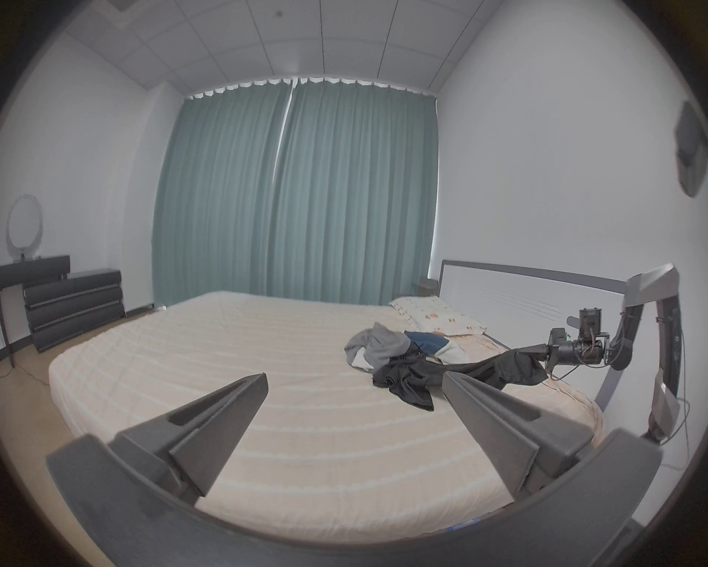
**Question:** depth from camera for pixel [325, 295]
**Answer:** Maybe 75 inches.

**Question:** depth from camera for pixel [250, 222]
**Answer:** Maybe 69 inches.

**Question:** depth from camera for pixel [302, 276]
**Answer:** Maybe 74 inches.

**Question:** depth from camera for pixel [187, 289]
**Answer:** Maybe 71 inches.

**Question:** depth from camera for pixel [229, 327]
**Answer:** Maybe 34 inches.

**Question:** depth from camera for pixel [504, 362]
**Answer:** Maybe 13 inches.

